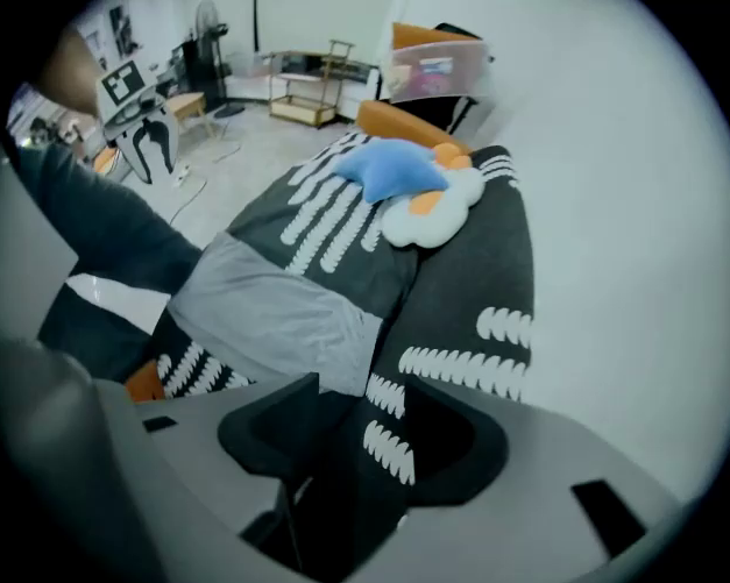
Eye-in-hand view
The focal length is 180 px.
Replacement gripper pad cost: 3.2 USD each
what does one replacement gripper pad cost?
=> 3.2 USD
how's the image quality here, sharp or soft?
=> Soft and a bit blurry, with fisheye distortion
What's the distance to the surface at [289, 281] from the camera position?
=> That's 402 millimetres.
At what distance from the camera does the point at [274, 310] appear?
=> Maybe 372 millimetres.
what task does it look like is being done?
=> Probably handling or tidying the grey cloth on the sofa
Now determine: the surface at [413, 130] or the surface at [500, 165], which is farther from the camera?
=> The surface at [413, 130] is further away.
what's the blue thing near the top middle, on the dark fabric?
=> It's a blue star-shaped cushion.
